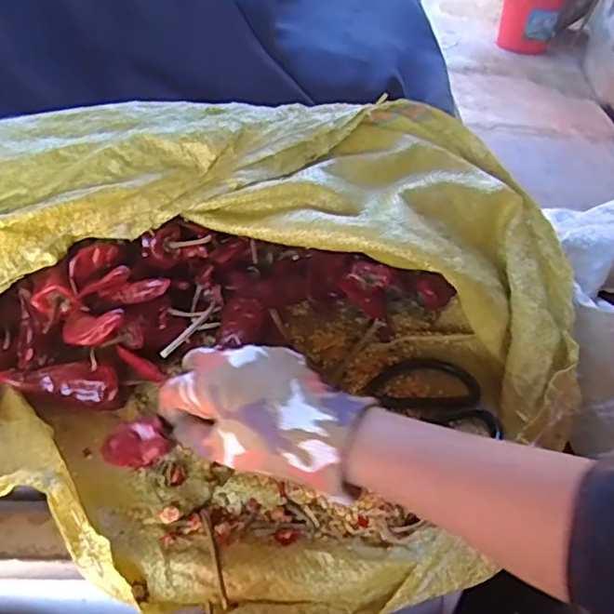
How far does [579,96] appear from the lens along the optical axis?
6.665ft

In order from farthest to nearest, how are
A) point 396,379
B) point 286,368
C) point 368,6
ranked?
point 368,6 → point 396,379 → point 286,368

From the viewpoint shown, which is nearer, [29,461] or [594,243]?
[29,461]

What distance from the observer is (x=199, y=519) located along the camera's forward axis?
0.401m

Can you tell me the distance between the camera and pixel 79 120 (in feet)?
1.516

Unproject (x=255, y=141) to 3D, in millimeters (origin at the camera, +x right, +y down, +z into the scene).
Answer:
(-39, -125, 462)

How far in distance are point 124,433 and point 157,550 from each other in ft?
0.253

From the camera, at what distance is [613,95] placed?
1929 mm

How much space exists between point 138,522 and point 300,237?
0.222 m

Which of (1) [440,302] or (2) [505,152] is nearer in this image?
(1) [440,302]

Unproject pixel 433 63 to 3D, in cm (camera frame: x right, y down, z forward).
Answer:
(13.5, -26.0, 65.1)

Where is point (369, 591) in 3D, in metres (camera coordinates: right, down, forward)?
(0.041, 0.185, 0.396)

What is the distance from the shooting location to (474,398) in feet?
1.587

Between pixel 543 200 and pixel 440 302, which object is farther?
pixel 543 200

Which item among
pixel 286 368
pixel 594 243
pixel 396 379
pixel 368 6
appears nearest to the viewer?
pixel 286 368

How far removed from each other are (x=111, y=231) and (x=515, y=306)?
0.315 metres

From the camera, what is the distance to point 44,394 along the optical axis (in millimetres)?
445

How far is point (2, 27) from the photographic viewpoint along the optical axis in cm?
50.7

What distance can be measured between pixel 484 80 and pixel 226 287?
197.4 centimetres

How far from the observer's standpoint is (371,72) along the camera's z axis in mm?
588

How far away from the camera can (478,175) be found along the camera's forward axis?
0.536m

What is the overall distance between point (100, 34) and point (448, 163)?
1.079 ft

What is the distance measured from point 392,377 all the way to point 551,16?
210.1cm
